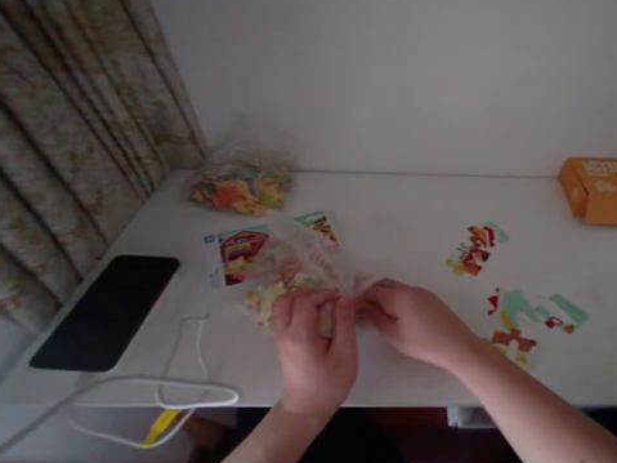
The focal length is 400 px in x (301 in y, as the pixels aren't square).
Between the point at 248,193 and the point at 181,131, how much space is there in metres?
0.171

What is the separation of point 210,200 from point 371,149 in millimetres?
269

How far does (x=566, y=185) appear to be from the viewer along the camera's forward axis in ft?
1.919

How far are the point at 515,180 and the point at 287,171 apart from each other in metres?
0.387

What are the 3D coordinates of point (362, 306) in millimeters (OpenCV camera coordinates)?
(59, 104, 435)

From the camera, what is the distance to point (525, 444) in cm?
30.8

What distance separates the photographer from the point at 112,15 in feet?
1.567

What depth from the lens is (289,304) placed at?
15.25 inches

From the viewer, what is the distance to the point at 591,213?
51.9 centimetres

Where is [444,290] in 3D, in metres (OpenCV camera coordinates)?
(0.175, 0.102, 0.502)

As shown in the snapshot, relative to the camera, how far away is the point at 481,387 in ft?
1.100

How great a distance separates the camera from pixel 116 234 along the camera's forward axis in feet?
2.160

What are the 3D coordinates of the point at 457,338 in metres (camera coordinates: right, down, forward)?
(0.137, 0.130, 0.361)

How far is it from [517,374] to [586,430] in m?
0.068

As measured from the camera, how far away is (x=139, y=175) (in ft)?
2.167

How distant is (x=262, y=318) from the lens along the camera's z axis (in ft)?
1.602
